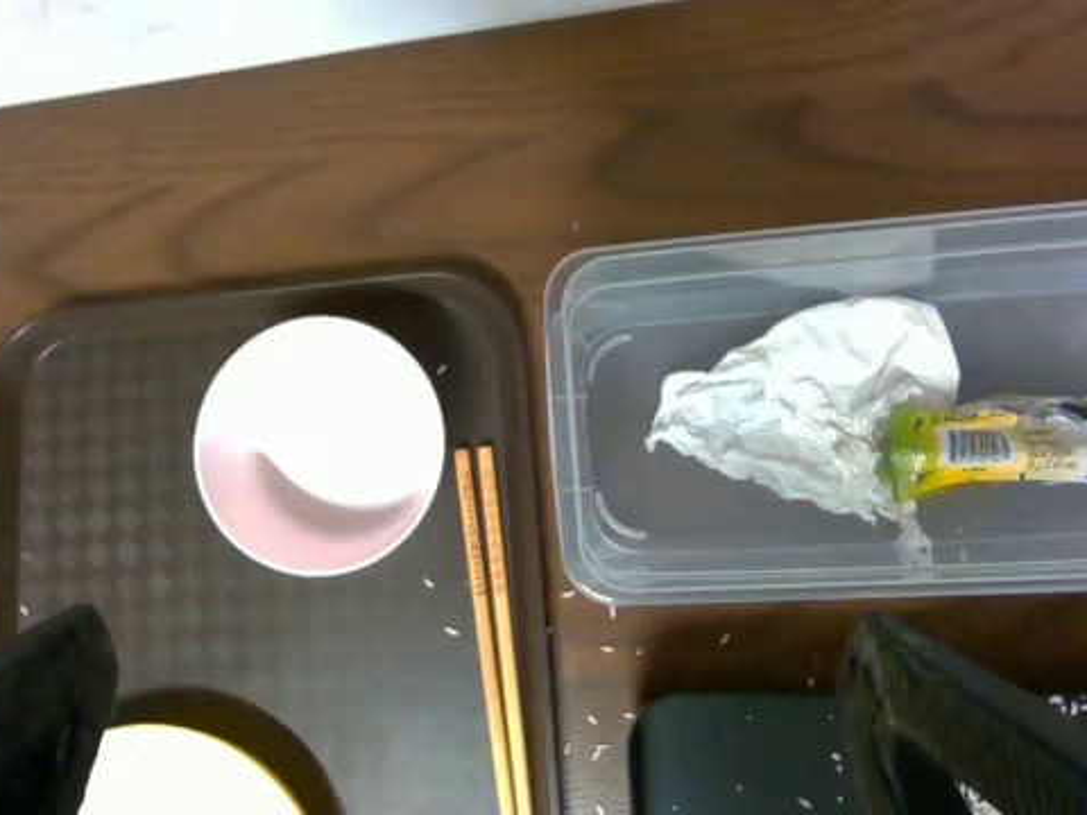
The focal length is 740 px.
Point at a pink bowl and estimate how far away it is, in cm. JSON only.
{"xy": [320, 419], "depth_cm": 37.8}
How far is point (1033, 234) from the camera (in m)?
0.335
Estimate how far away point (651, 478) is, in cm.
36.0
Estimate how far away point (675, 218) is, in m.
0.379
